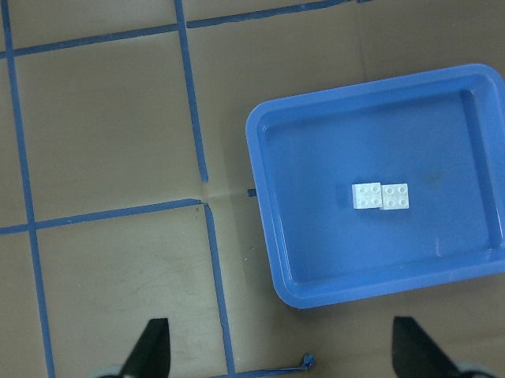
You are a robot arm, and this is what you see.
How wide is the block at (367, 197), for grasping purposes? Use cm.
3 cm.
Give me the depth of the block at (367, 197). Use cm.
47 cm.
